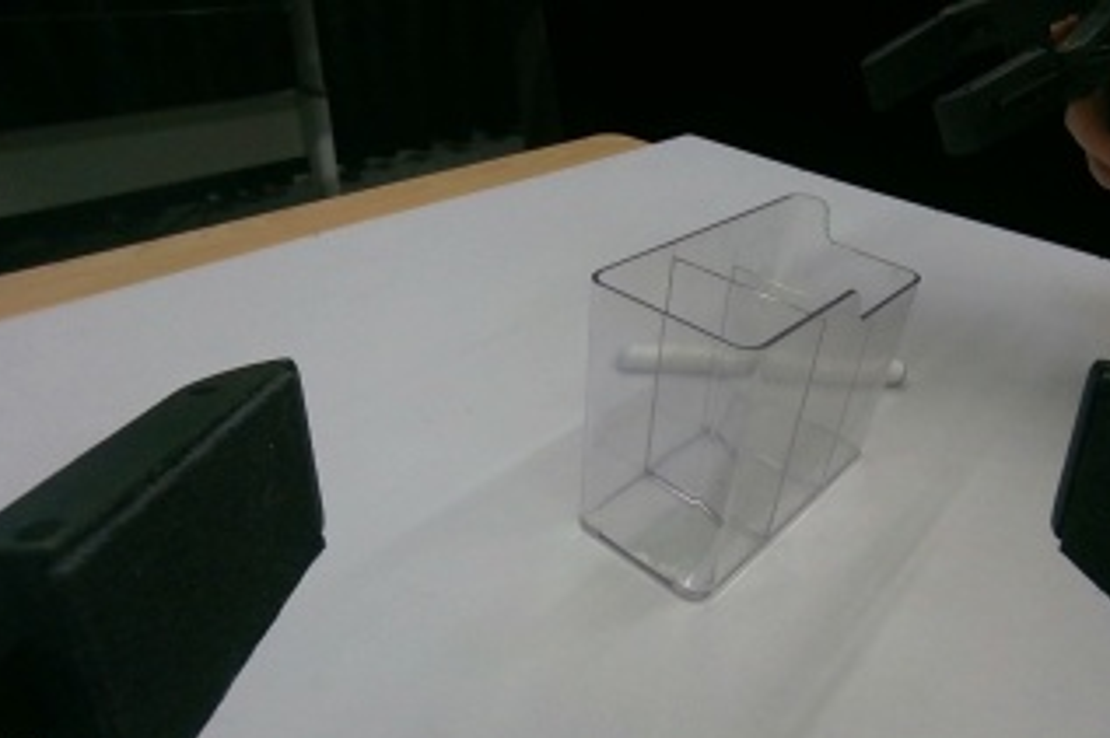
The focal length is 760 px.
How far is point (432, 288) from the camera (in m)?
0.44
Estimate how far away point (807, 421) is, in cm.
26.4
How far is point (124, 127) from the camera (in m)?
1.52
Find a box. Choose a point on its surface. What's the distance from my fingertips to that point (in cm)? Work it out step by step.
Where the fingertips would meet: at (698, 433), depth ≈ 11.2 cm
Box: at (747, 396), depth ≈ 21.6 cm
Forward = object depth - fingertip depth = 21.6 - 11.2 = 10.4 cm
Right of the fingertips ≈ 2.3 cm
Down from the fingertips ≈ -0.9 cm
Straight-line distance = √(forward² + right² + down²) = √(10.4² + 2.3² + (-0.9)²) = 10.7 cm
